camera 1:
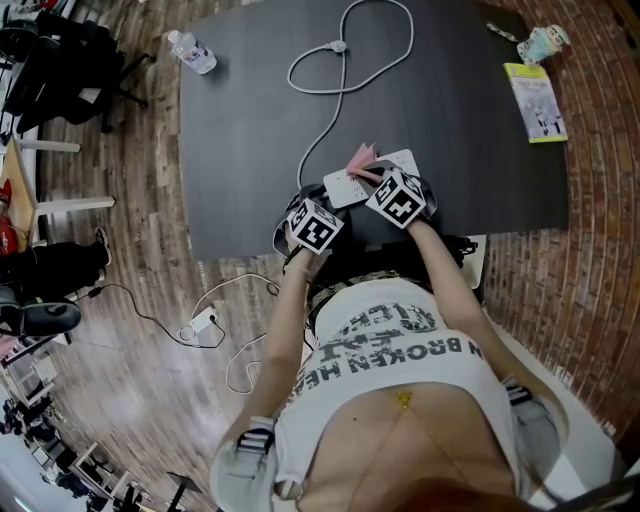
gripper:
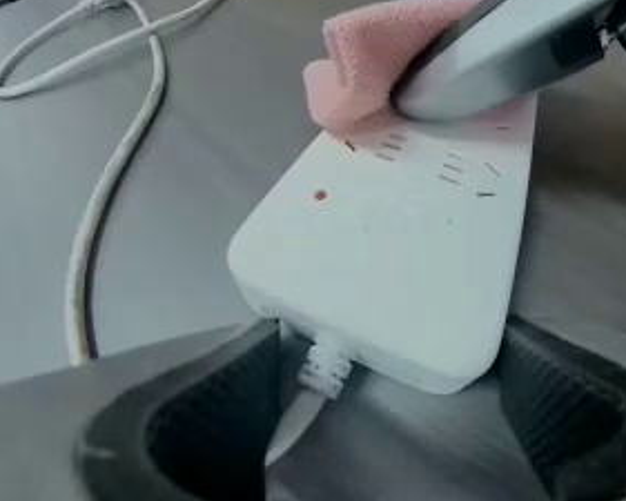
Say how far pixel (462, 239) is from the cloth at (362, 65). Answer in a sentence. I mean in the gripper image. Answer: The 3D distance between pixel (462, 239) and the cloth at (362, 65) comes to 63 millimetres.
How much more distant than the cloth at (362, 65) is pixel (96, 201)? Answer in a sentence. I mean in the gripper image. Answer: The depth of pixel (96, 201) exceeds that of the cloth at (362, 65) by 59 millimetres.
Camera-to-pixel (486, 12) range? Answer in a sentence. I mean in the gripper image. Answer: Pixel (486, 12) has a depth from the camera of 78 millimetres.
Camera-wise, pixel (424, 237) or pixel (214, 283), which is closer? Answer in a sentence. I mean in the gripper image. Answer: Of pixel (424, 237) and pixel (214, 283), the one in front from the camera's view is pixel (424, 237).
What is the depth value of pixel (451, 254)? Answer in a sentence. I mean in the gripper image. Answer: Pixel (451, 254) is at a depth of 96 millimetres.
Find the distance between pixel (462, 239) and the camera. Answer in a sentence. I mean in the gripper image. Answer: The estimated depth of pixel (462, 239) from the camera is 98 millimetres.
